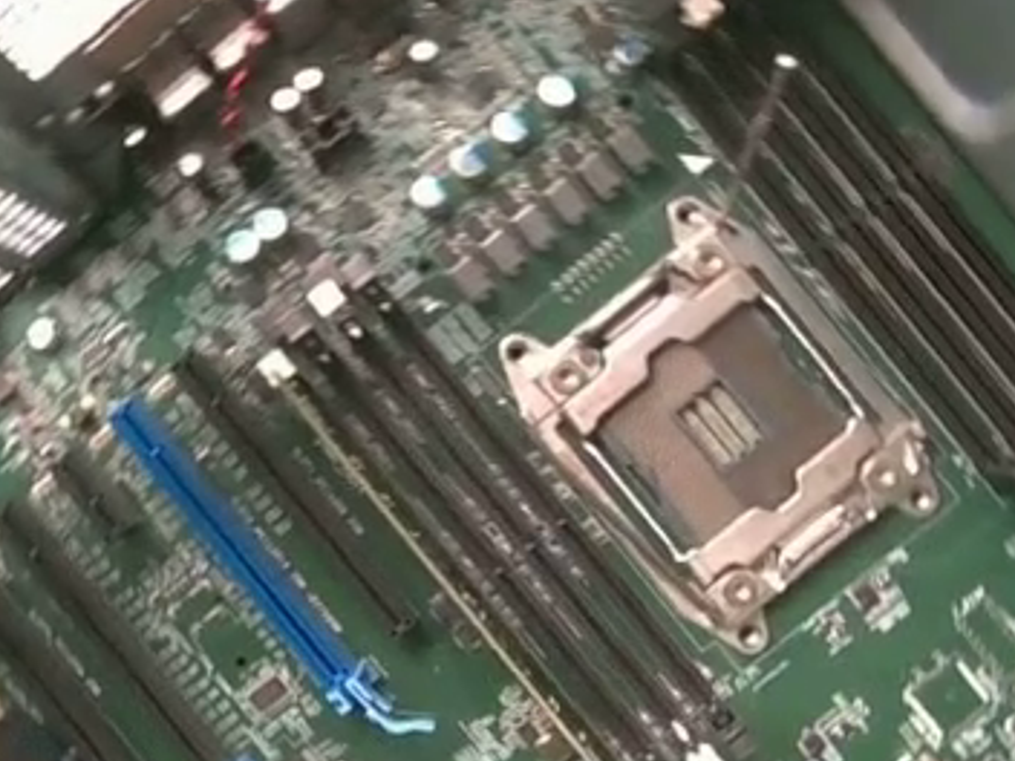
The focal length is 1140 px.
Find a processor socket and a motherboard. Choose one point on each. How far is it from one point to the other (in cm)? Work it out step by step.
Processor socket: at (733, 439), depth ~ 29.2 cm
Motherboard: at (560, 399), depth ~ 29.1 cm
Gap in the image plane ~ 4.6 cm
Depth gap = 29.2 - 29.1 = 0.1 cm
Total distance = sqrt(gap in the image plane**2 + depth gap**2) = sqrt(4.6**2 + 0.1**2) = 4.6 cm
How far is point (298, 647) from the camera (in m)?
0.289
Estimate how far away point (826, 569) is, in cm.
29.3
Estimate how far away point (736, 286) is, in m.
0.285
